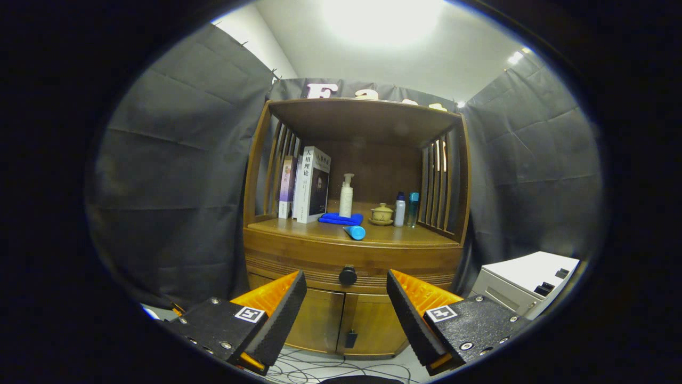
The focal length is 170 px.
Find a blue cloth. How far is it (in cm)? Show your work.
Pixel: (330, 217)
Opposite edges: (319, 218), (363, 220)
Span in the image = √((363 - 319)² + (220 - 218)²) = 44 px
Physical span ≈ 14.8 cm
Distance = focal length · physical span / span in the image = 170 · 14.8 / 44 = 57.2 cm
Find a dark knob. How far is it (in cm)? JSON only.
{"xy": [347, 276], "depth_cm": 31.2}
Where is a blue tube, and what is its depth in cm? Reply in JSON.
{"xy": [356, 231], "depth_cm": 37.0}
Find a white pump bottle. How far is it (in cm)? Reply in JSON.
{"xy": [347, 191], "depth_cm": 63.0}
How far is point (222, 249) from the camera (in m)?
0.80
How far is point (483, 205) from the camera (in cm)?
94.7
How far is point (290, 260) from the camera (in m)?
0.36
